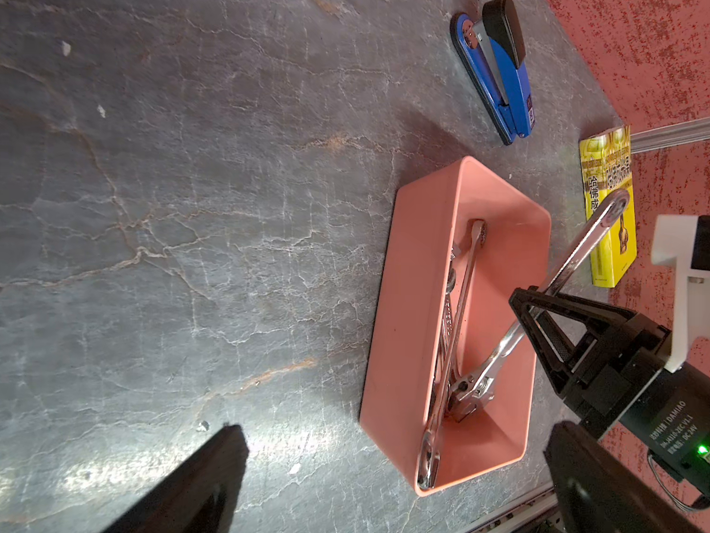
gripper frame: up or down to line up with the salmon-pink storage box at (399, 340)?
down

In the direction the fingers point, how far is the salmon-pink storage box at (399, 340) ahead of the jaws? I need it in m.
0.139 metres

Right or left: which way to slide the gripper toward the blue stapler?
right

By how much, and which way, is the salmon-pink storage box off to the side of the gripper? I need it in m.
0.001 metres to the right

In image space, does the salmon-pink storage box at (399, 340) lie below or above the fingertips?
above

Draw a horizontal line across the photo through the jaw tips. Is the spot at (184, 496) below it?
yes

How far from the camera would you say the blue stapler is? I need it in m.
0.352 metres

